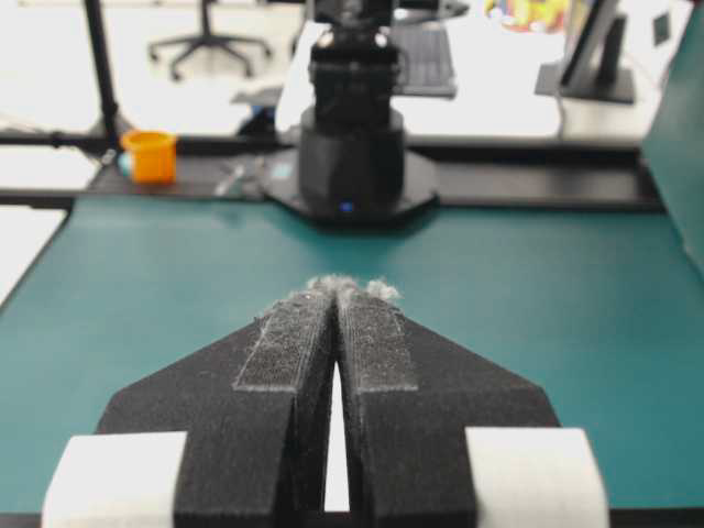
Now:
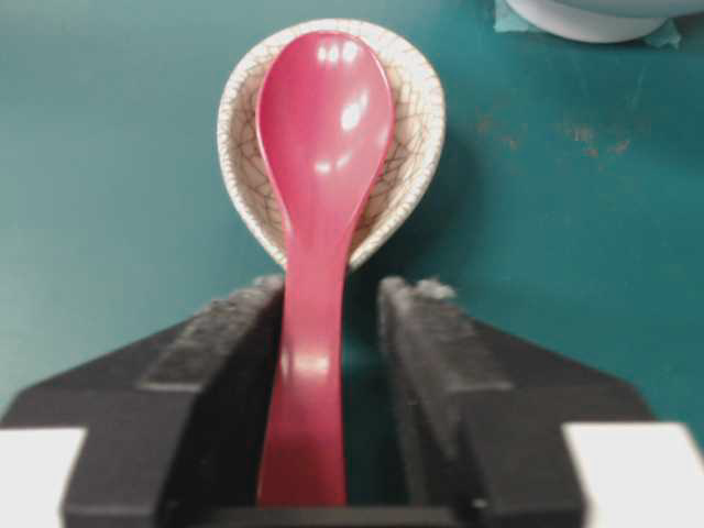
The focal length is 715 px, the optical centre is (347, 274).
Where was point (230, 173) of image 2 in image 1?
out of view
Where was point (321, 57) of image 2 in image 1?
out of view
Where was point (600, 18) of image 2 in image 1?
out of view
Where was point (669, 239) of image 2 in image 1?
out of view
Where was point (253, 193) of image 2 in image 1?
out of view
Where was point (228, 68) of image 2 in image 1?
out of view
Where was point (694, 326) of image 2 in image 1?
out of view
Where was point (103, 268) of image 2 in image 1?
out of view
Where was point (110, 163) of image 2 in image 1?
out of view
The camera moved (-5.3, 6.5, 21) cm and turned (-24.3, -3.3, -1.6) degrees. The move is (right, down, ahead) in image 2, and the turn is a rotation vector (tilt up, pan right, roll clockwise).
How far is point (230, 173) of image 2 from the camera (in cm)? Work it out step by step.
Same point in image 1: out of view, so can't triangulate
Estimated depth ~ 18.4 cm
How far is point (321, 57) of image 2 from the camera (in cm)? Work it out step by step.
Same point in image 1: out of view, so can't triangulate
Estimated depth ~ 20.3 cm
